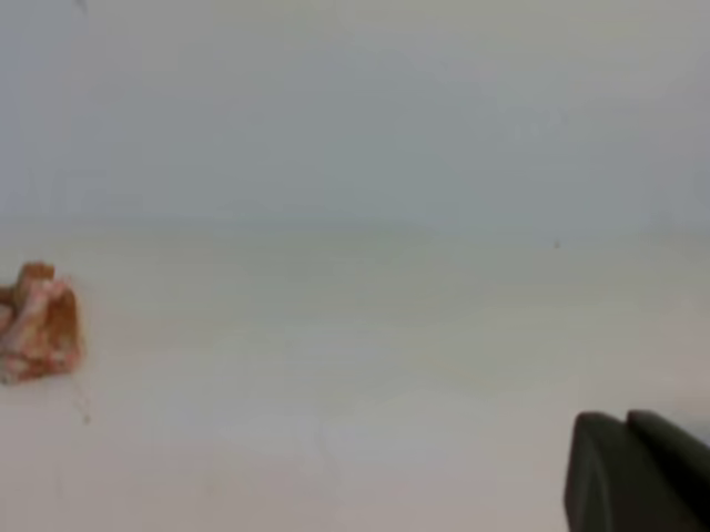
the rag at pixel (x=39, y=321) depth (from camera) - 443 millimeters
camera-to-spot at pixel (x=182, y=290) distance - 512 millimeters
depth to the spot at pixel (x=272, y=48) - 538 millimeters
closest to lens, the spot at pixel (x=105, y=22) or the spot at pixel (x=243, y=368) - the spot at pixel (x=243, y=368)
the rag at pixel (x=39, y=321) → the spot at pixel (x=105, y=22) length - 235 millimeters
